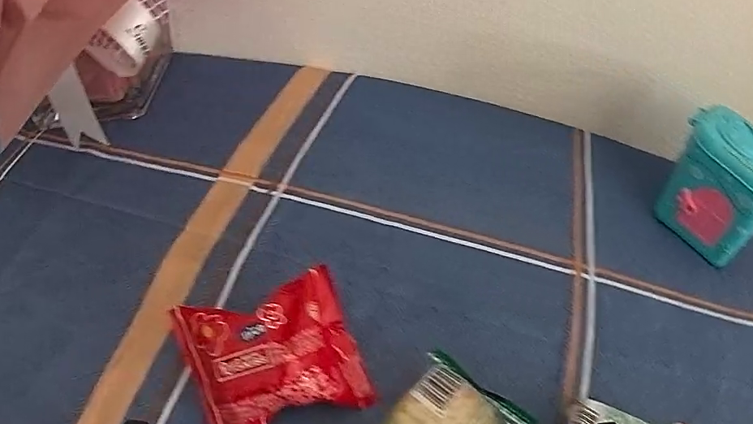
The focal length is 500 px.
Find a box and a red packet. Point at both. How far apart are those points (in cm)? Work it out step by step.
Box: at (728, 182), depth ≈ 25.6 cm
Red packet: at (281, 355), depth ≈ 20.3 cm
Gap across the image ≈ 28.5 cm
Depth gap = 25.6 - 20.3 = 5.3 cm
Distance = √(gap across the image² + depth gap²) = √(28.5² + 5.3²) = 29.0 cm
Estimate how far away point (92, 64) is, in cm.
27.5
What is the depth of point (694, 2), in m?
0.26
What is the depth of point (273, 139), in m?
0.34
